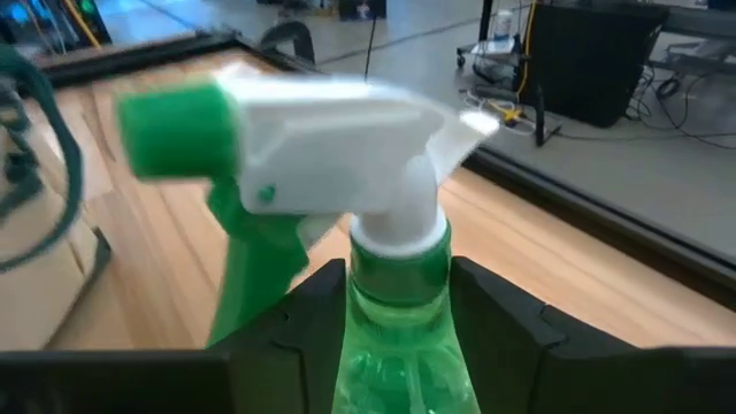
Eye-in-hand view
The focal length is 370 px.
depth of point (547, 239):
26.2 centimetres.
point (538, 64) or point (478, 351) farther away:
Point (538, 64).
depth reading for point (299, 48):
58.6 centimetres.
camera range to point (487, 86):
241.2 centimetres.
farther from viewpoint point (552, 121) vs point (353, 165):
Point (552, 121).
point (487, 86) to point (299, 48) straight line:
210.3 centimetres.
